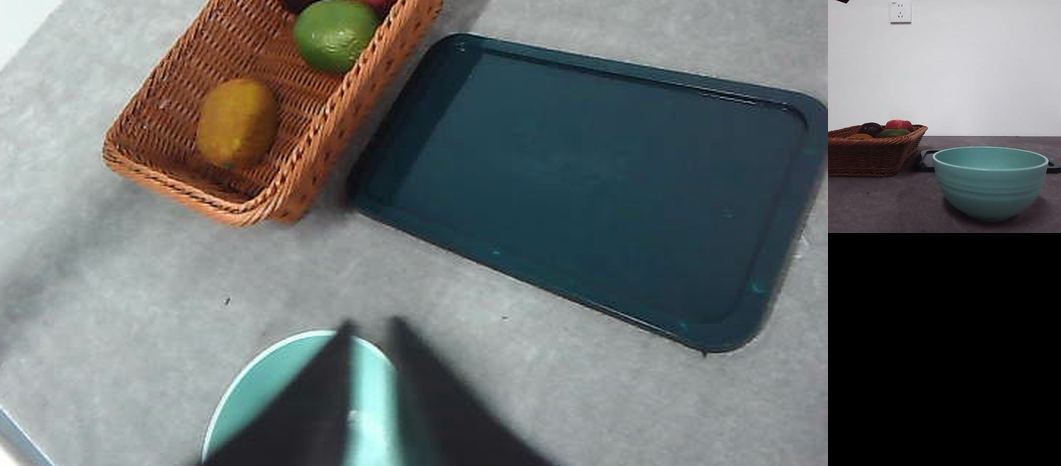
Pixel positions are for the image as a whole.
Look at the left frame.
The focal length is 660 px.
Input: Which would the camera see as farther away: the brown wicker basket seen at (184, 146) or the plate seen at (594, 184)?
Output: The brown wicker basket.
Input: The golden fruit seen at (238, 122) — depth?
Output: 47.8 cm.
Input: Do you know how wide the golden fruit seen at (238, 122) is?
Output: 5.9 cm.
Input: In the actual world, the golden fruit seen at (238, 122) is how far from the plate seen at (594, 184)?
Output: 24.8 cm.
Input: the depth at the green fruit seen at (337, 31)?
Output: 47.9 cm.
